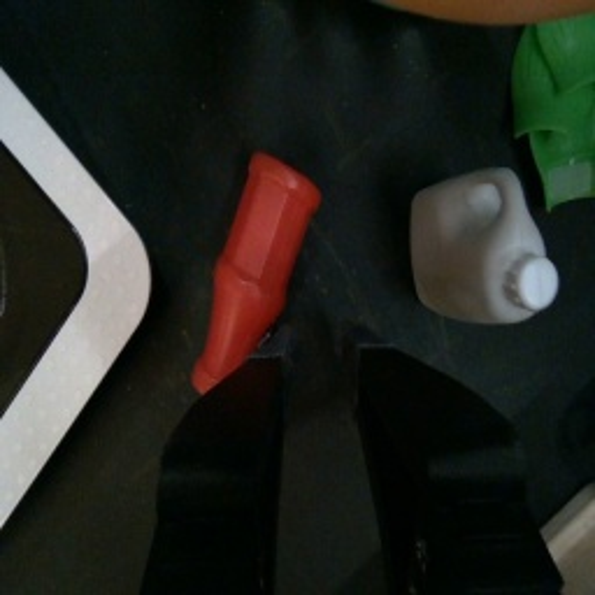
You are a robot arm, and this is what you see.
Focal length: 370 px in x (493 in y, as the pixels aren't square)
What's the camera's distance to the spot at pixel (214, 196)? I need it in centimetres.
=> 14.3 centimetres.
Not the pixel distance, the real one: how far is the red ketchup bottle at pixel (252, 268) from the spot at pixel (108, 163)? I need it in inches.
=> 2.6 inches.
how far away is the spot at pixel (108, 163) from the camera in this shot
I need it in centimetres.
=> 13.9 centimetres.
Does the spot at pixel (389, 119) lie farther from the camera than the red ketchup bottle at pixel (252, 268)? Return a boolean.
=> True
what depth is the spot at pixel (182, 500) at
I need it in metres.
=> 0.070 metres.
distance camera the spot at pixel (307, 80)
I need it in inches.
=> 5.7 inches.
